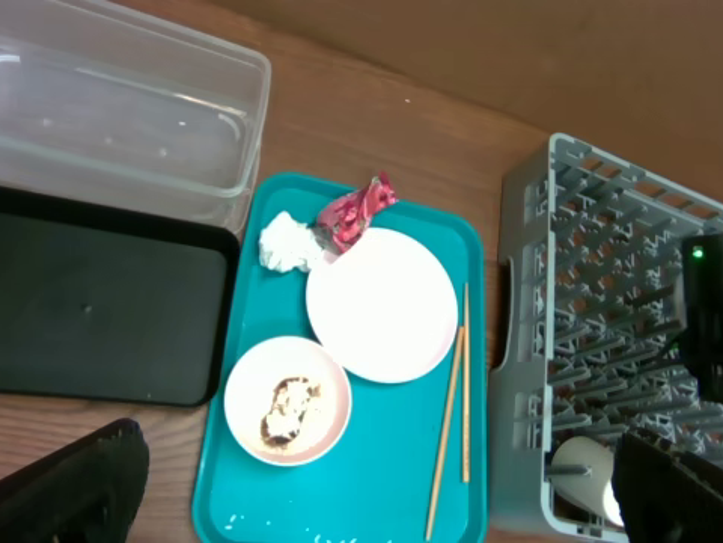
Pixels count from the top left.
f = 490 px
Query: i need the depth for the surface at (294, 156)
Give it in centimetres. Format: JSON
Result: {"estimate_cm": 62.6}
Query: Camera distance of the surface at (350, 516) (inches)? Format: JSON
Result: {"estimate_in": 19.2}
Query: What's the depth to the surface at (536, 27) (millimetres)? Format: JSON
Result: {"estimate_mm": 635}
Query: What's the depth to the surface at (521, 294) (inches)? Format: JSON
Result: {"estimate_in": 23.7}
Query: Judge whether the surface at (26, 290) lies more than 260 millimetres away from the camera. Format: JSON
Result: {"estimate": true}
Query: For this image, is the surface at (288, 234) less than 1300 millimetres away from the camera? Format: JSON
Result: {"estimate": true}
